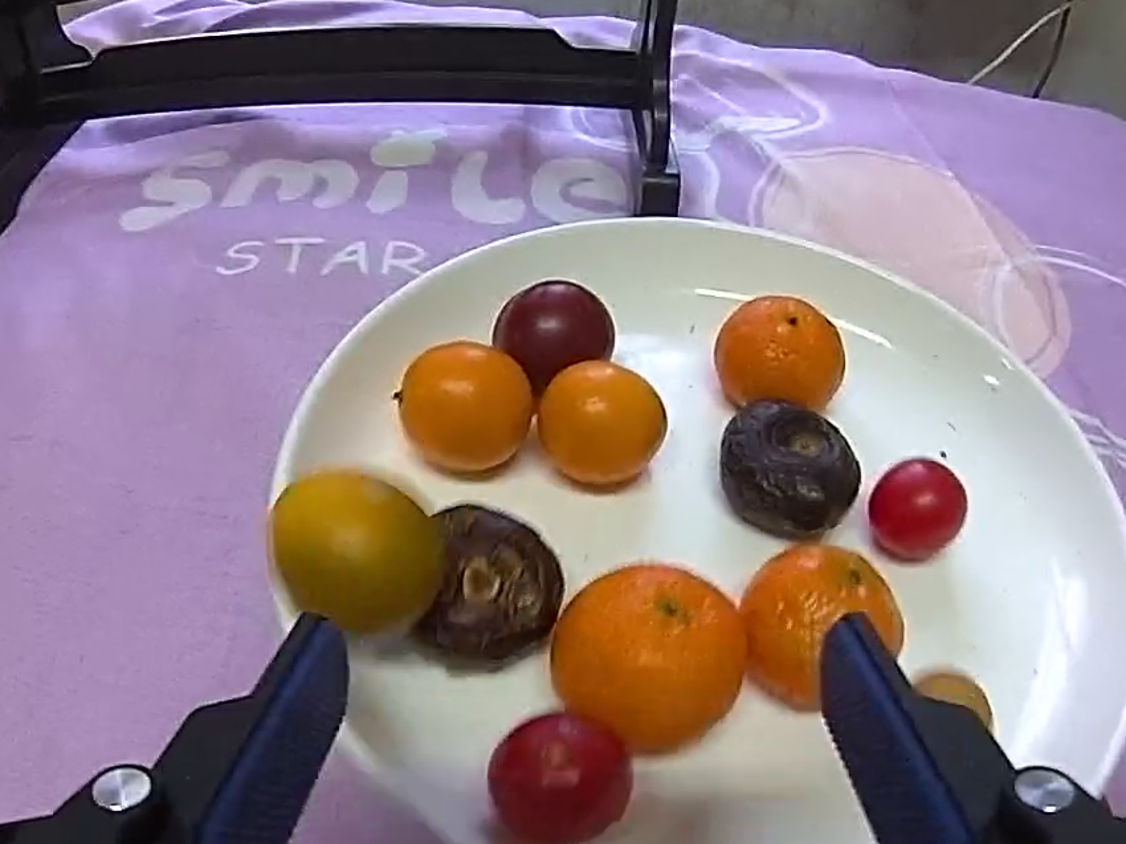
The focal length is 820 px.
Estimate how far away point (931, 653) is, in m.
0.217
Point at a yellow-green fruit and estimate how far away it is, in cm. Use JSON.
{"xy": [357, 551], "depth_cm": 16.8}
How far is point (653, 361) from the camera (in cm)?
28.8
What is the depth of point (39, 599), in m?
0.203
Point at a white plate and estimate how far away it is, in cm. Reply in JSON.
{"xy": [1031, 610], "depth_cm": 22.5}
